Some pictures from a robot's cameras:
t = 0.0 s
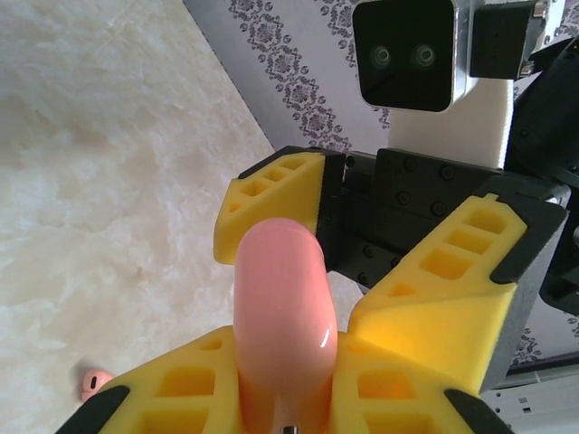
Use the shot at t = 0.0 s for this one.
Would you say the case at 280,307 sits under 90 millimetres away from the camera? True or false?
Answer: true
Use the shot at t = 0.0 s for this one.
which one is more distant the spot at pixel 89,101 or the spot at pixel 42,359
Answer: the spot at pixel 89,101
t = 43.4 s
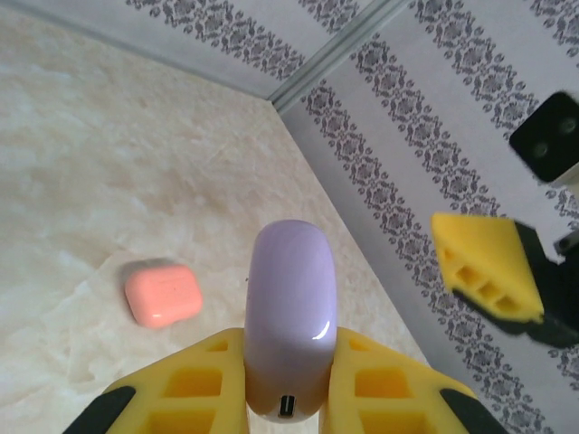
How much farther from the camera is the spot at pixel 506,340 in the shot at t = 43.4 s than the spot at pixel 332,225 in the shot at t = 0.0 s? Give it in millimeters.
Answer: 455 millimetres
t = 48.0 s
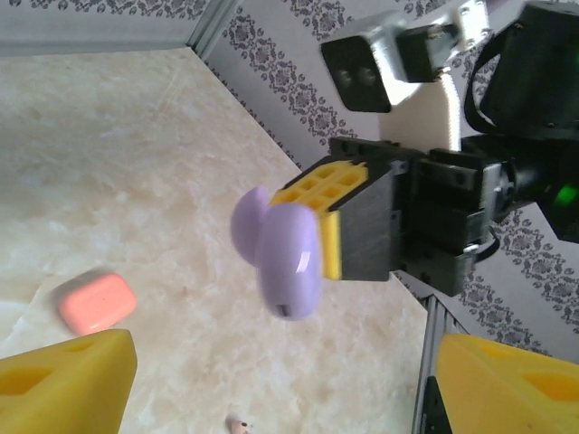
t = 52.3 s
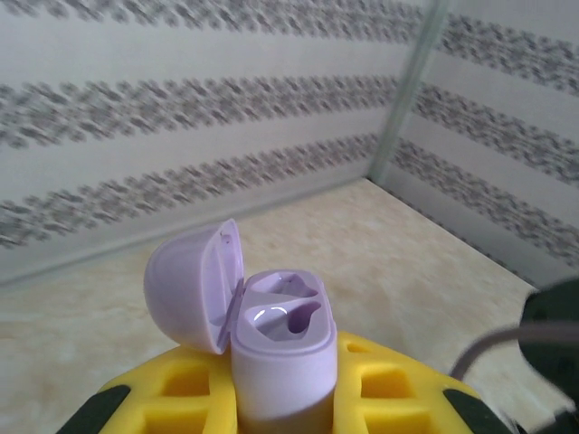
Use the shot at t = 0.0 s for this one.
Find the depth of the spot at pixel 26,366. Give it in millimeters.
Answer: approximately 212 millimetres
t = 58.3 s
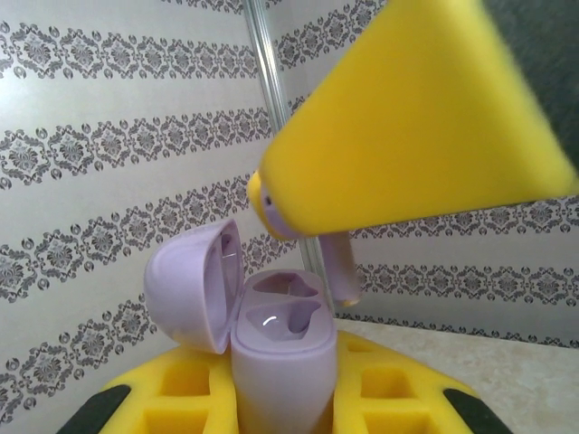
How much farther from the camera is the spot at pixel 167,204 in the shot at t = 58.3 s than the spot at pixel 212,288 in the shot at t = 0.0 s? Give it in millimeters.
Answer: 242 millimetres
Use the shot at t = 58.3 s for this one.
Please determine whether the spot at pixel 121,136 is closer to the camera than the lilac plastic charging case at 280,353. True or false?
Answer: false
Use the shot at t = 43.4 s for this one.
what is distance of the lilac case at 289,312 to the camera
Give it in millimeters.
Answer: approximately 70 millimetres
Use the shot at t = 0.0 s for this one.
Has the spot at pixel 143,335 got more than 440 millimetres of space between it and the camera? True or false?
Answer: false
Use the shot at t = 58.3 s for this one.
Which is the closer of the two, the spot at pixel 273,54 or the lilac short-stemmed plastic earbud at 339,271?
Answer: the lilac short-stemmed plastic earbud at 339,271
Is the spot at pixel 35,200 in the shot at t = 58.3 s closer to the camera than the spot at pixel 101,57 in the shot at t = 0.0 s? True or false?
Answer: false
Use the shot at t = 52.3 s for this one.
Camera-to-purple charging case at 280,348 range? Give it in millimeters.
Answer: approximately 60 millimetres
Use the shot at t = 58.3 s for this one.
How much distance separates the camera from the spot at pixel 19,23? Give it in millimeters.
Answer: approximately 458 millimetres
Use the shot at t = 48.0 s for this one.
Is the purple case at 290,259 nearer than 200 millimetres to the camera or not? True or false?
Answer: true
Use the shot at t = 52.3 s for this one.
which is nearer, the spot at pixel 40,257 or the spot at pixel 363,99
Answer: the spot at pixel 40,257
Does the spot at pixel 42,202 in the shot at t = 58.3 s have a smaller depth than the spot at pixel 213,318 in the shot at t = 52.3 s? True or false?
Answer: false
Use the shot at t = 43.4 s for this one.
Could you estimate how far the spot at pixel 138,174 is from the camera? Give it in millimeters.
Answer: approximately 334 millimetres
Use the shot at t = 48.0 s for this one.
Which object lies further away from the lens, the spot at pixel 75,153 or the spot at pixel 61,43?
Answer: the spot at pixel 61,43
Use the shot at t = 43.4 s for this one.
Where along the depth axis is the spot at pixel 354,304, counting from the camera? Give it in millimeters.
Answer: approximately 533 millimetres
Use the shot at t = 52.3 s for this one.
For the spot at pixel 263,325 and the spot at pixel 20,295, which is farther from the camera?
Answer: the spot at pixel 20,295
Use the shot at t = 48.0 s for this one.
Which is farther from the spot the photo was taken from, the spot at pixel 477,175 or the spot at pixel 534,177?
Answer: the spot at pixel 534,177
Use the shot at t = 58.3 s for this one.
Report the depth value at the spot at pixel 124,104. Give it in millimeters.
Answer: approximately 560 millimetres
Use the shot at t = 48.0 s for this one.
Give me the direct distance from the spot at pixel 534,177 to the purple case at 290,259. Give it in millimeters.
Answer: approximately 181 millimetres
